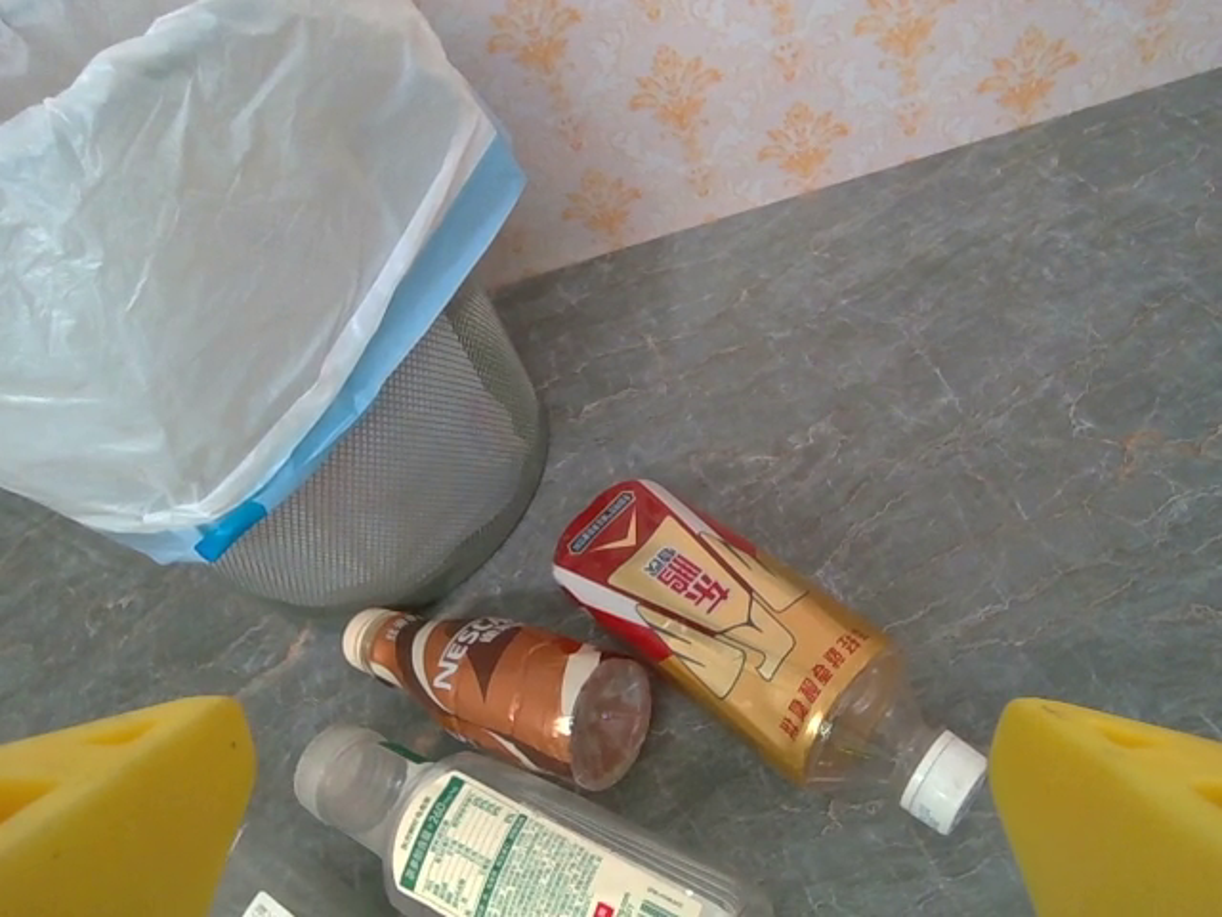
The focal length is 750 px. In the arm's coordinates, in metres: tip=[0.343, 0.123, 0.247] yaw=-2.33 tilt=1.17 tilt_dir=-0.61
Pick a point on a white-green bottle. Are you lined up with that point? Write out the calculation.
White-green bottle: at (518, 862)
Where the gripper would land if lowered straight down: below the picture
Error right in the picture ≈ -0.097 m
Error up in the picture ≈ 0.021 m
Picture right, in the arm's axes = (cos(yaw), sin(yaw)) = (cos(-2.33), sin(-2.33)) = (-0.688, -0.725)
Picture up, in the arm's axes = (-sin(yaw), cos(yaw)) = (0.725, -0.688)
Move = error right * picture right + error up * picture up = -0.097 * (-0.688, -0.725) + 0.021 * (0.725, -0.688) = (0.082, 0.056) m
New position = tip + move = (0.343, 0.123) + (0.082, 0.056) = (0.425, 0.179) m
Distance to move = sqrt(0.082^2 + 0.056^2) = 0.099 m
Lined up (within 0.02 m)? 0.099 >= 0.02, so no
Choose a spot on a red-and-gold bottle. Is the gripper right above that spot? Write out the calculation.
Red-and-gold bottle: at (745, 633)
Where the gripper would land if lowered straight down: below the picture
Error right in the picture ≈ -0.011 m
Error up in the picture ≈ 0.092 m
Picture right, in the arm's axes = (cos(yaw), sin(yaw)) = (cos(-2.33), sin(-2.33)) = (-0.688, -0.725)
Picture up, in the arm's axes = (-sin(yaw), cos(yaw)) = (0.725, -0.688)
Move = error right * picture right + error up * picture up = -0.011 * (-0.688, -0.725) + 0.092 * (0.725, -0.688) = (0.074, -0.055) m
New position = tip + move = (0.343, 0.123) + (0.074, -0.055) = (0.417, 0.068) m
Distance to move = sqrt(0.074^2 + (-0.055)^2) = 0.092 m
Lined up (within 0.02 m)? 0.092 >= 0.02, so no
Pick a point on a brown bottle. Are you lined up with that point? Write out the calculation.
Brown bottle: at (501, 684)
Where the gripper would land if lowered straight down: below the picture
Error right in the picture ≈ -0.110 m
Error up in the picture ≈ 0.086 m
Picture right, in the arm's axes = (cos(yaw), sin(yaw)) = (cos(-2.33), sin(-2.33)) = (-0.688, -0.725)
Picture up, in the arm's axes = (-sin(yaw), cos(yaw)) = (0.725, -0.688)
Move = error right * picture right + error up * picture up = -0.110 * (-0.688, -0.725) + 0.086 * (0.725, -0.688) = (0.138, 0.021) m
New position = tip + move = (0.343, 0.123) + (0.138, 0.021) = (0.481, 0.144) m
Distance to move = sqrt(0.138^2 + 0.021^2) = 0.140 m
Lined up (within 0.02 m)? 0.140 >= 0.02, so no
